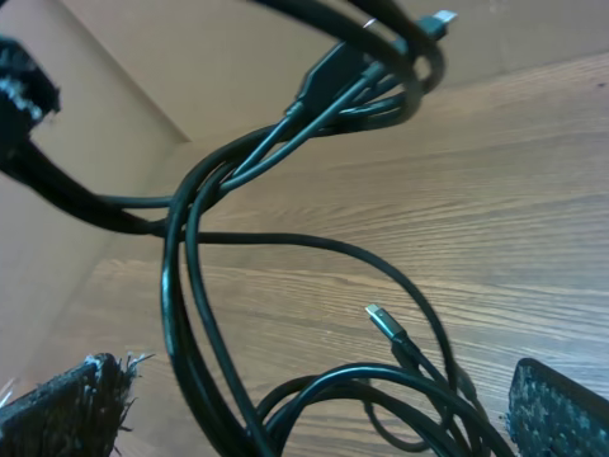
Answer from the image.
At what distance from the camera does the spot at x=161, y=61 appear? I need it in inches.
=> 36.1in
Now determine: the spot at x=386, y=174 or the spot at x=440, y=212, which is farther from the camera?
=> The spot at x=386, y=174
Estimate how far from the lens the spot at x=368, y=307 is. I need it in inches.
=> 19.4in
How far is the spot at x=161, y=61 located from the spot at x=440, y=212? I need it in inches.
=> 28.0in
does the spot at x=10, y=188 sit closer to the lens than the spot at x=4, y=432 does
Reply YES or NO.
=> NO
